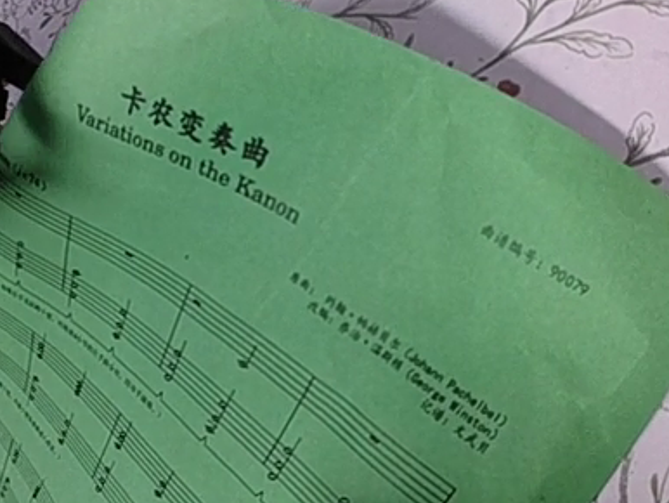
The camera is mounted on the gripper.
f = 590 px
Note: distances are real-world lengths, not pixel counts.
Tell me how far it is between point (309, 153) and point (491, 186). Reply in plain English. Straight-line distance, point (309, 153) to point (491, 186): 39 millimeters.
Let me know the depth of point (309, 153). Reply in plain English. From the viewpoint of this photo, point (309, 153) is 123 millimeters away.
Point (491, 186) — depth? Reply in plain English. The distance from the camera to point (491, 186) is 107 millimeters.
